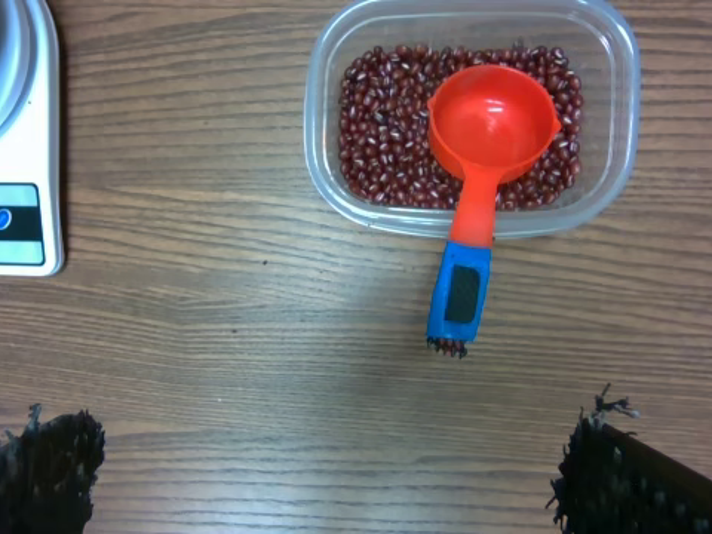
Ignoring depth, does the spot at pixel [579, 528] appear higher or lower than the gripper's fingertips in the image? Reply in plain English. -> The spot at pixel [579, 528] is lower in the image.
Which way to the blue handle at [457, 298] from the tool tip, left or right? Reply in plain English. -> In this image, the blue handle at [457, 298] sits on the gripper's right.
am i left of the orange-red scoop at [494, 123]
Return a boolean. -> True
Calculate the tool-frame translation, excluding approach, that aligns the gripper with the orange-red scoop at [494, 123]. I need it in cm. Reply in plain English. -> Aligning the claw with the orange-red scoop at [494, 123] in the tool frame takes 8.7 cm to the right and 3.1 cm up.
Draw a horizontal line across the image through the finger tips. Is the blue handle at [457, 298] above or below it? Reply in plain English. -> The blue handle at [457, 298] appears above the finger tips in the image.
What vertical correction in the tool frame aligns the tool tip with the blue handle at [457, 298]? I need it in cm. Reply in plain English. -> The gripper's vertical error to the blue handle at [457, 298], expressed in its own frame, is 3.5 cm down.
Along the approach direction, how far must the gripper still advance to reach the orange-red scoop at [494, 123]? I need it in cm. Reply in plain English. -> The forward distance from the fingertips along the approach axis to the orange-red scoop at [494, 123] is 20.8 cm.
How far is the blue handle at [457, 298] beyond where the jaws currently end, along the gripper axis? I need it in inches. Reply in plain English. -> Moving straight along its axis, the tool tip reaches the level of the blue handle at [457, 298] after 4.8 in.
